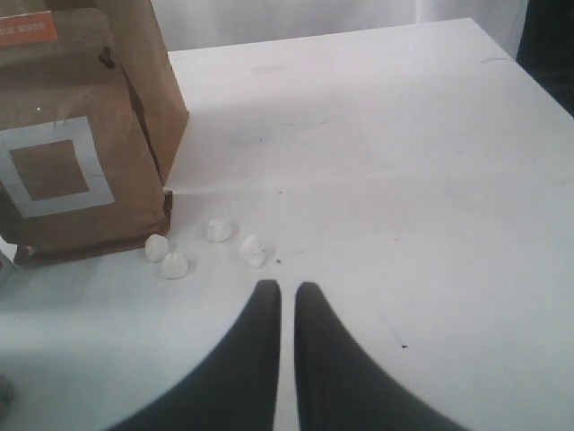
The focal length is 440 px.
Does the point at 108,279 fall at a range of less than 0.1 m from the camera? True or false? False
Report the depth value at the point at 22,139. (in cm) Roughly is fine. I'd say 30 cm.
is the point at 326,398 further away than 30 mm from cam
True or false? True
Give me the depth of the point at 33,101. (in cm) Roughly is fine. Depth: 30 cm.
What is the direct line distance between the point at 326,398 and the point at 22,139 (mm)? Best guess: 304 mm.
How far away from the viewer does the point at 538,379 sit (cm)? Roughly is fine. Roughly 25 cm from the viewpoint.
